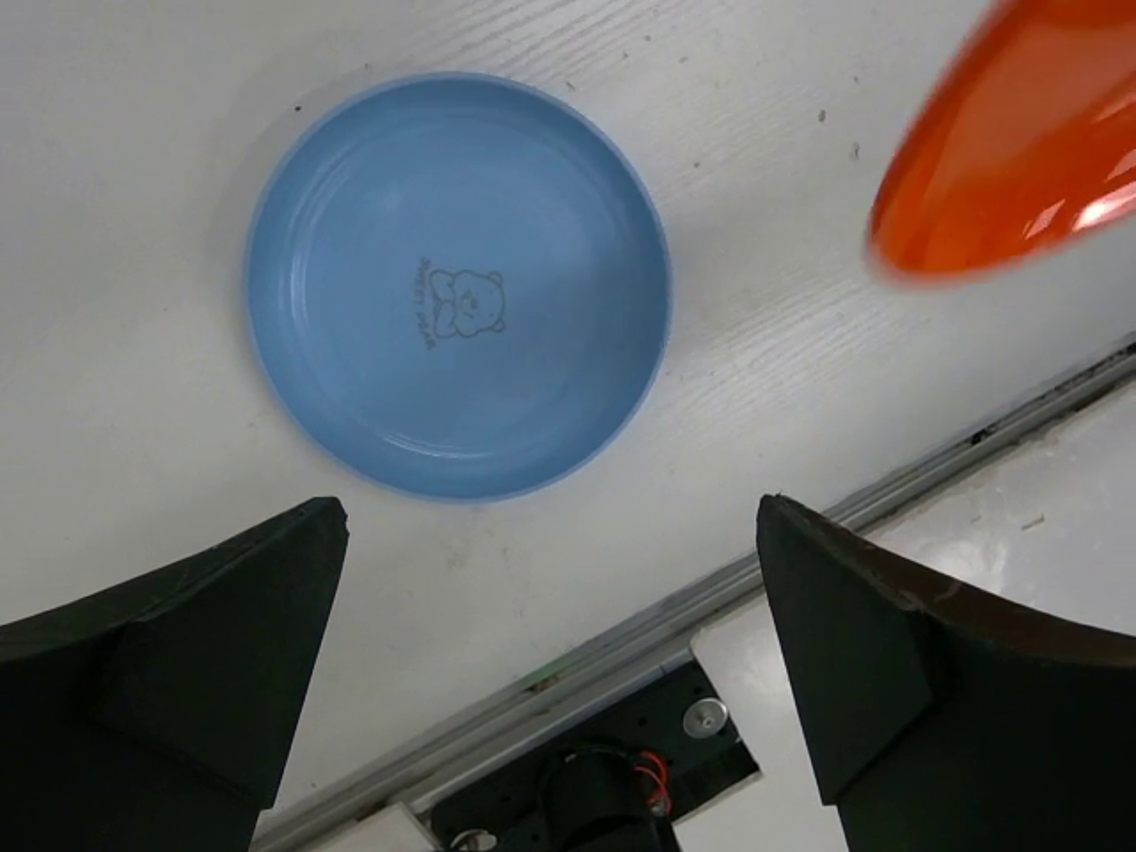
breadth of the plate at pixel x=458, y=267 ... 7.8 inches
